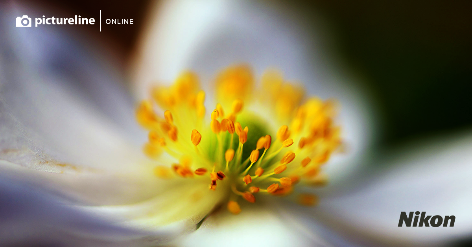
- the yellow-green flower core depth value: 4.8 centimetres
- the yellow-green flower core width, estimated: 1.7 centimetres
